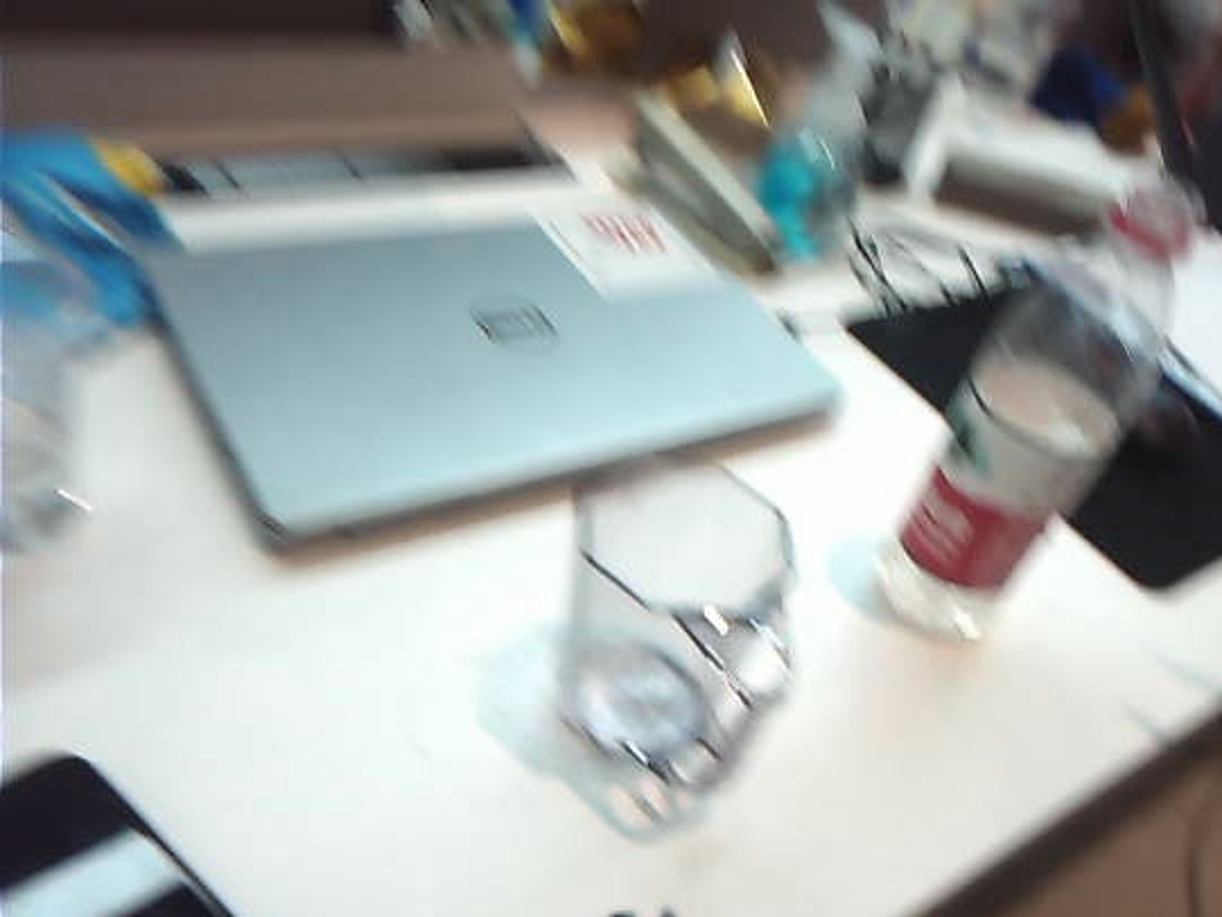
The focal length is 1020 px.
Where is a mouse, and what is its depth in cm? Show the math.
Pixel: (1166, 430)
Endpoints: (1149, 459), (1187, 402)
Apparent span = sqrt((1187 - 1149)^2 + (459 - 402)^2) = 69 px
Physical span: about 4.6 cm
Depth = focal length * physical span / apparent span = 1020 * 4.6 / 69 = 68.0 cm
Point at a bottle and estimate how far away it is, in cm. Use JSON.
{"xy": [1062, 378], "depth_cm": 40.0}
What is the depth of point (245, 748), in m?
0.37
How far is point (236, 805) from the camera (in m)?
0.36
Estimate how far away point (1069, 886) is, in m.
1.38
